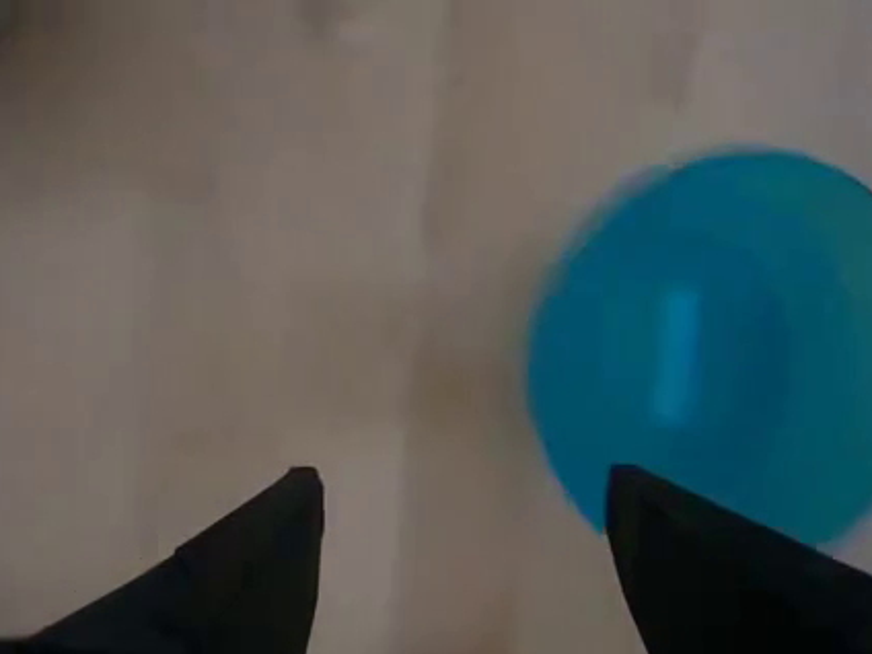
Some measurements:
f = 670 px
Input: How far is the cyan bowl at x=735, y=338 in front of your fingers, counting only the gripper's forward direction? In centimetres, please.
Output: 11.9 cm from the fingertips.
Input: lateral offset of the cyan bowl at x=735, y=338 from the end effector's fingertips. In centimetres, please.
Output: I'd say 9.9 cm to the right.
